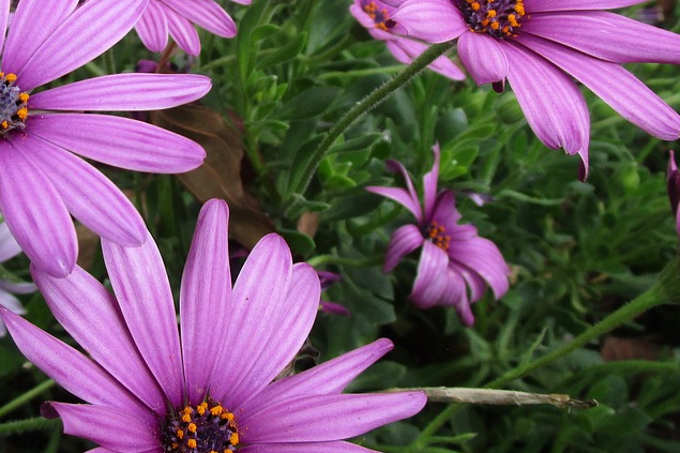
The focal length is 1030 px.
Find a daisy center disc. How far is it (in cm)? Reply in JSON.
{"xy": [200, 440], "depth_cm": 14.3}
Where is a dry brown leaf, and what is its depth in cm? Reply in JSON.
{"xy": [220, 168], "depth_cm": 19.6}
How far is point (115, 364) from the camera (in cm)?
13.9
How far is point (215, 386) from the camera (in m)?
0.148
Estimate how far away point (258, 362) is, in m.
0.147
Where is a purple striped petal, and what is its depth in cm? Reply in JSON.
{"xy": [206, 296], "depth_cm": 14.5}
